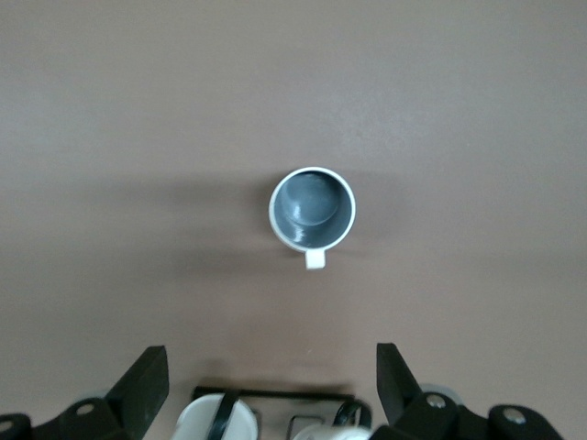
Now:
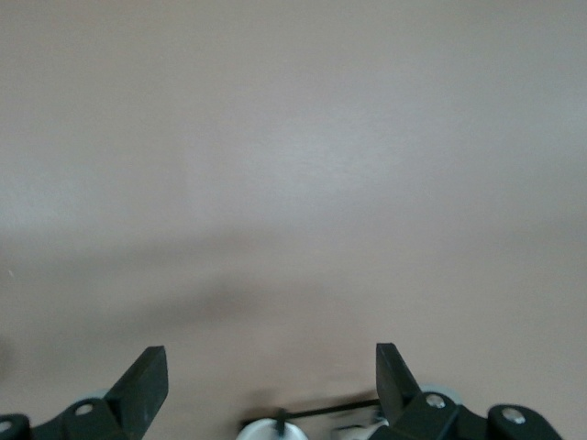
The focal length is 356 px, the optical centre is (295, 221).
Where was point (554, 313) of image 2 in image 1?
[573, 343]
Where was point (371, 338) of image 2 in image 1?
[352, 330]
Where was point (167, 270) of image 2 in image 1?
[134, 213]
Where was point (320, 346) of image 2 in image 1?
[292, 326]
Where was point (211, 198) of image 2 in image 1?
[193, 138]
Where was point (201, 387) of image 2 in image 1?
[156, 344]
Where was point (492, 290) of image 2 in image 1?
[505, 303]
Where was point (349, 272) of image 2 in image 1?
[340, 252]
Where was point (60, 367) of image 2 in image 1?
[11, 294]
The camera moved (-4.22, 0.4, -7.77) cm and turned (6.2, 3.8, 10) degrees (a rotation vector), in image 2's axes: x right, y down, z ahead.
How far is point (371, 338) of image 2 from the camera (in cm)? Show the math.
Match in image 1: (352, 330)
Lens distortion: small
Without the rotation = (352, 330) rotated by (-6.2, -3.8, -10) degrees = (352, 362)
Shift in y = 362 - 338 = 24 px
Pixels from centre = 362 - 221 = 141 px
Depth = (focal length * move down - pixels from centre * move ahead) / shift = (356 * 0.4 - 141 * (-7.77)) / 24 = (142.4 - (-1095.57)) / 24 = 1237.97 / 24 = 51.6 cm
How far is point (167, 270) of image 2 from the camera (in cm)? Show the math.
Match in image 1: (134, 213)
Lens distortion: small
Without the rotation = (134, 213) rotated by (-6.2, -3.8, -10) degrees = (108, 283)
Shift in x = 108 - 167 = -59 px
Pixels from centre = 108 - 295 = -187 px
Depth = (focal length * move right - pixels from centre * move ahead) / shift = (356 * (-4.22) - (-187) * (-7.77)) / (-59) = (-1502.32 - 1452.99) / (-59) = -2955.31 / (-59) = 50.1 cm
